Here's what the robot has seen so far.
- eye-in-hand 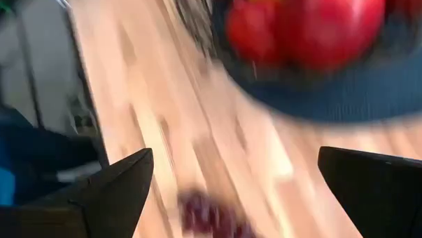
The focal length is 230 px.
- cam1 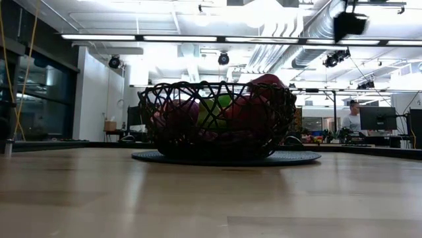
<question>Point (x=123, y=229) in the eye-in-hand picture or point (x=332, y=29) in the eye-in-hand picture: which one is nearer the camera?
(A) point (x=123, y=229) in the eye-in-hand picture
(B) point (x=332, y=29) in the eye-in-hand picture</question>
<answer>A</answer>
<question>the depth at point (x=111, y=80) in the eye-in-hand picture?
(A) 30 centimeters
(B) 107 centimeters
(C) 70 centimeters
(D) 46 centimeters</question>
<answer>D</answer>
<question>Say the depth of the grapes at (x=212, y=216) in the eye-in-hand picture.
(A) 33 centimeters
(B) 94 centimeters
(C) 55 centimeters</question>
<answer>A</answer>
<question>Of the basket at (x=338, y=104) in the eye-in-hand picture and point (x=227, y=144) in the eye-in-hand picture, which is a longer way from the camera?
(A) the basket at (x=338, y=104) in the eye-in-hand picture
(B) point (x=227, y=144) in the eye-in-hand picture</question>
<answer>B</answer>
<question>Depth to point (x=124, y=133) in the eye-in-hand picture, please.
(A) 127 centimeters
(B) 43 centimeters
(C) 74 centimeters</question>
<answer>B</answer>
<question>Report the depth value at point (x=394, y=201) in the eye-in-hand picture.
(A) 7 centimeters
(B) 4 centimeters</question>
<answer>A</answer>
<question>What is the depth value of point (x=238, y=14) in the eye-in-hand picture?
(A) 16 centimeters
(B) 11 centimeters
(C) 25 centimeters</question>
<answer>C</answer>
